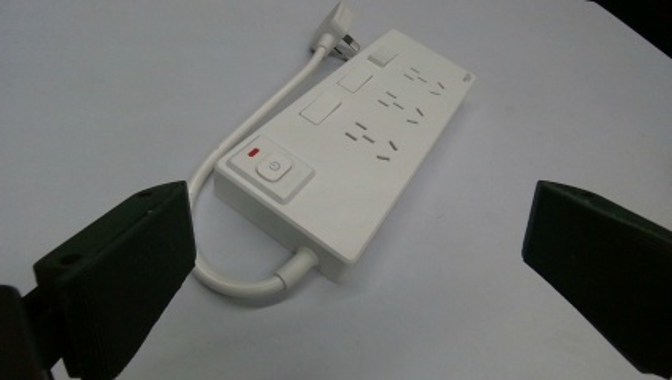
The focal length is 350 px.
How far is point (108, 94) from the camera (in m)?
0.210
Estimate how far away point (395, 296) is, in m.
0.181
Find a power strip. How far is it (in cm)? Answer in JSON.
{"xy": [314, 178], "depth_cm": 18.3}
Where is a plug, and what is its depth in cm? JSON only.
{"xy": [332, 30], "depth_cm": 26.7}
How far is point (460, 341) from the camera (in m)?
0.176
